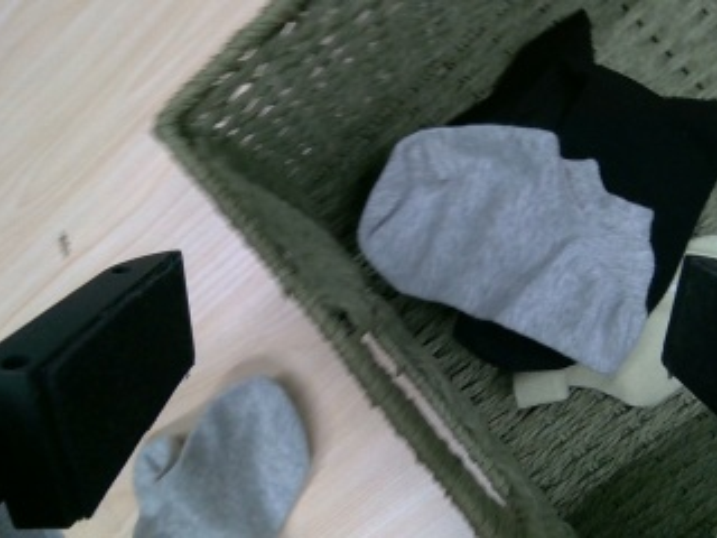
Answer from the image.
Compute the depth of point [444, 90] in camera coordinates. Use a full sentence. Seen from the camera, point [444, 90] lies at a depth of 24.8 centimetres.
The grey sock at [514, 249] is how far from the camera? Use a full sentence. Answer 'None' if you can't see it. The camera sees the grey sock at [514, 249] at a depth of 18.4 centimetres.
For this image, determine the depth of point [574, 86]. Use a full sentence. Seen from the camera, point [574, 86] lies at a depth of 21.1 centimetres.
